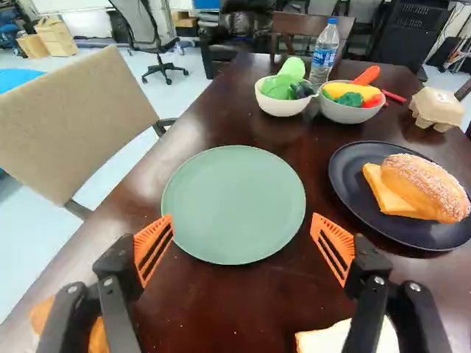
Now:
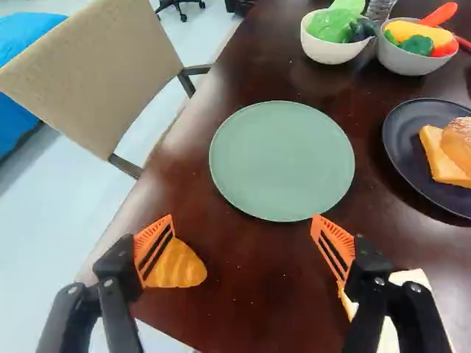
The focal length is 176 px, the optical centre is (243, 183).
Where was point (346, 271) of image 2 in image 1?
on the gripper
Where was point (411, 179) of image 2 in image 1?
[359, 212]
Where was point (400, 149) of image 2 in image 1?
[346, 185]
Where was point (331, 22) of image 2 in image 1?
[278, 84]
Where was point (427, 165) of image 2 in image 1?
[374, 198]
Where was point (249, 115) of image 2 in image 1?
[209, 158]
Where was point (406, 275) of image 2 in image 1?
hidden
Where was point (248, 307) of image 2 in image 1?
out of view
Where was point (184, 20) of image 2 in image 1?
[169, 83]
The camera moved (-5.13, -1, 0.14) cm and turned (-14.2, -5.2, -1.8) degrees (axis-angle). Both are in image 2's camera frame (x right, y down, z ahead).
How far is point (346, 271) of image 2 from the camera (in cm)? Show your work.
In image 1: it moves with the camera, so can't triangulate
Depth by eye ≈ 12.0 cm
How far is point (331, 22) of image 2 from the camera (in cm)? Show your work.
In image 1: (278, 84)
Lens distortion: too large to triangulate
Depth by eye ≈ 37.0 cm
